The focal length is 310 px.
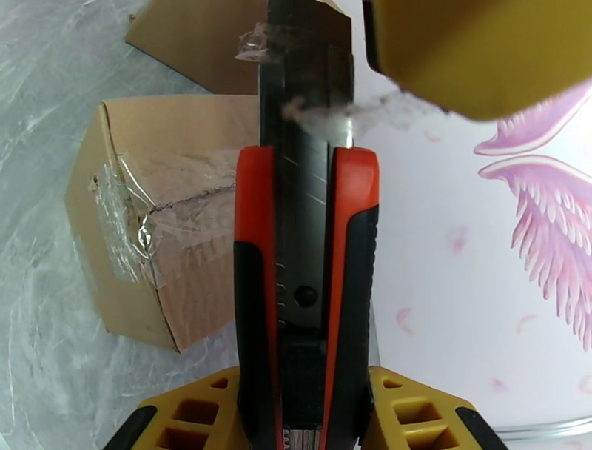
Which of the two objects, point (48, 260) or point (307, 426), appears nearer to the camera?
point (307, 426)

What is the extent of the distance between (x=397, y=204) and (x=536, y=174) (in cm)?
29.3

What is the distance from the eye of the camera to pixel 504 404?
486 mm

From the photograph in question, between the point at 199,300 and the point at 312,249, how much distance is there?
9.9 centimetres

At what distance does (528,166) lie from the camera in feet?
1.45

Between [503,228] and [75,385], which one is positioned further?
[503,228]

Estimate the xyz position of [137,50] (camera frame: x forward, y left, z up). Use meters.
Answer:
(0.285, 0.199, 0.208)

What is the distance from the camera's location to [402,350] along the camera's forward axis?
62.8 centimetres

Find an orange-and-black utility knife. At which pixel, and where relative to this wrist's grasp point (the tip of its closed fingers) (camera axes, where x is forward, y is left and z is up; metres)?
(303, 244), offset (-0.028, 0.002, 0.045)

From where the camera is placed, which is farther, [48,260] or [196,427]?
[48,260]

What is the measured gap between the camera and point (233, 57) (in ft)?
1.03

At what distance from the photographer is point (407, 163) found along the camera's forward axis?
57.9 centimetres

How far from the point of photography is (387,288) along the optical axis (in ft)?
2.08

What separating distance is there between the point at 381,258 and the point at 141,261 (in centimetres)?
56.6

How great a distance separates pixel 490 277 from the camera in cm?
50.8

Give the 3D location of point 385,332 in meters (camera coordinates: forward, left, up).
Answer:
(0.648, -0.180, -0.237)

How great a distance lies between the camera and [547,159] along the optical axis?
414 mm

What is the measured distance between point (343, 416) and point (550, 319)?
0.61 m
